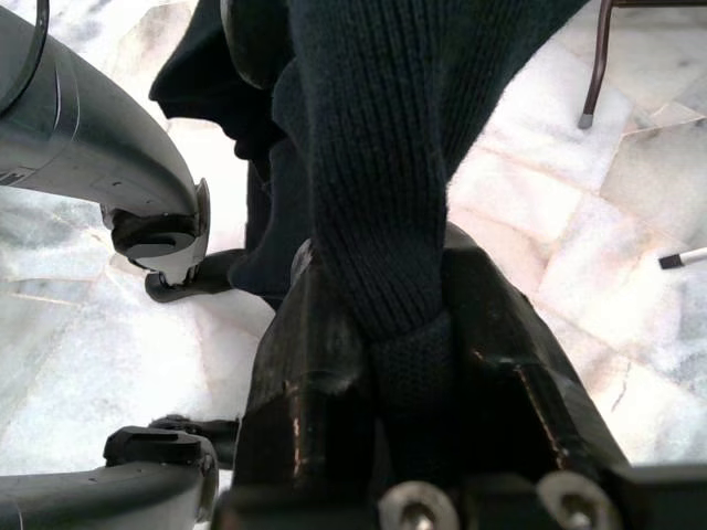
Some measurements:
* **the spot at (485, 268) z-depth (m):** 0.071
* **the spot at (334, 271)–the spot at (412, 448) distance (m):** 0.029
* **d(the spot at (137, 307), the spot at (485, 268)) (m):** 0.806
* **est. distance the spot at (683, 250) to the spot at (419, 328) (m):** 1.031
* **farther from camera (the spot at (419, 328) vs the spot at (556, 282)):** spot at (556, 282)
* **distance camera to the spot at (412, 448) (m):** 0.065
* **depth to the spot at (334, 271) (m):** 0.062
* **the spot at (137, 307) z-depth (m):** 0.770
